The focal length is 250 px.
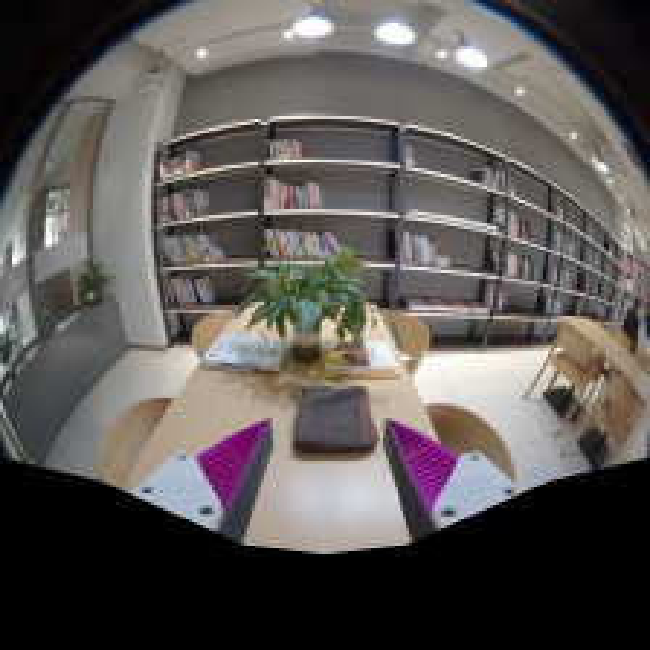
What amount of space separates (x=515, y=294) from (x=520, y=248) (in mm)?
564

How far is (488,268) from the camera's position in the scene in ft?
7.136

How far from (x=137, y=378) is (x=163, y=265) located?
1088mm

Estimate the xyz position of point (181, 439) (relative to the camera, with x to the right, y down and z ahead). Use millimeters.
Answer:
(-337, 269, 476)

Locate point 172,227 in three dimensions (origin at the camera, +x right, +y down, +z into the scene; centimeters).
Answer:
(-150.7, -95.0, 203.7)

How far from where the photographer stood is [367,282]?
2316 mm

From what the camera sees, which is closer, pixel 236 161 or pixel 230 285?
pixel 236 161

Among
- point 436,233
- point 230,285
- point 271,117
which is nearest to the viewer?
point 271,117

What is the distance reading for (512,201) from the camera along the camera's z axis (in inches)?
72.36

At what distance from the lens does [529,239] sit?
6.140 feet

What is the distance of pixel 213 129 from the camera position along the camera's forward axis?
143.4 centimetres

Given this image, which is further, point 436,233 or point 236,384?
point 436,233

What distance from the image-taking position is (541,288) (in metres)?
2.291

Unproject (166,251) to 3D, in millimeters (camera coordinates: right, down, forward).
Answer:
(-1501, -692, 1987)

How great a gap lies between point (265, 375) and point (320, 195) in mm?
1669

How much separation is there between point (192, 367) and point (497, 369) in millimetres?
2829

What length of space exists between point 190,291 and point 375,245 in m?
1.783

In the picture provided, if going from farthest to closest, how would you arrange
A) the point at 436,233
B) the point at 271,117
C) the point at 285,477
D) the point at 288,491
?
the point at 436,233 > the point at 271,117 > the point at 285,477 > the point at 288,491

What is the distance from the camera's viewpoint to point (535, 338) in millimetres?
2461

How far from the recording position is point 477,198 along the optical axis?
191.5 centimetres

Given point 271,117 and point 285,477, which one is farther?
point 271,117

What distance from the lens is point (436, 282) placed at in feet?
7.622

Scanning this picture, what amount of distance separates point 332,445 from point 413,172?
2008 millimetres
